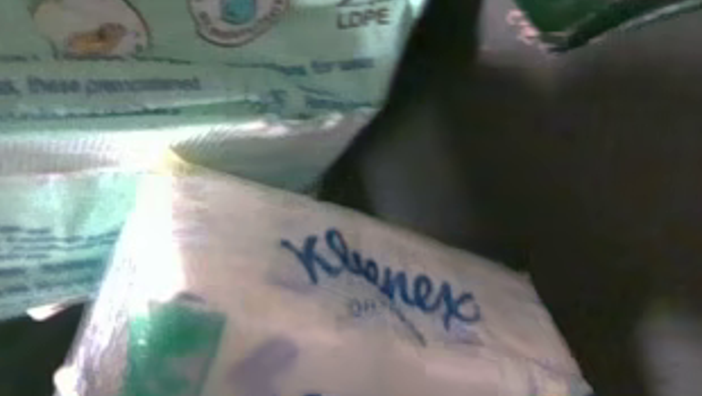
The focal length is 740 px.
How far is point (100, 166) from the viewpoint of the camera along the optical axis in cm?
7.9

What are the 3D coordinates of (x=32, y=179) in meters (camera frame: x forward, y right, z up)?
(0.074, -0.033, 0.002)

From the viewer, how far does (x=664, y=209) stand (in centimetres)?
11.1

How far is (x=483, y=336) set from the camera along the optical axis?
7.9 centimetres

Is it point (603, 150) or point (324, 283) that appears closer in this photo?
point (324, 283)

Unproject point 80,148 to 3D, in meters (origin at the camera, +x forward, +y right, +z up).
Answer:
(0.074, -0.028, 0.005)

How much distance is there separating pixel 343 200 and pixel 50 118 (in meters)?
0.07

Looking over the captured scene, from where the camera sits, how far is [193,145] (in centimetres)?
8.4

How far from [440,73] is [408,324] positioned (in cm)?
5.5

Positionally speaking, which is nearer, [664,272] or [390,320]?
[390,320]

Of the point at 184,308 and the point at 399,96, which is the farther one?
the point at 399,96

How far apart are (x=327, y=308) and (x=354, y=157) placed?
2.37 inches

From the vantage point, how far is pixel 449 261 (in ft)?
0.29

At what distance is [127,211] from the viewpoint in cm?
8.9

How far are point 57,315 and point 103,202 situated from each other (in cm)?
5.2

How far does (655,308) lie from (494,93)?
0.134 feet

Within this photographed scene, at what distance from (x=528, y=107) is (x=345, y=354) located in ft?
0.20

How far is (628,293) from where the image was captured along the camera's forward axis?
11.7 cm

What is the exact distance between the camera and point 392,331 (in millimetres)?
72

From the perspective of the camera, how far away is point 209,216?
0.07 m

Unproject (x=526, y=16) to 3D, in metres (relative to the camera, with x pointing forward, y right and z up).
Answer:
(0.088, 0.020, 0.021)
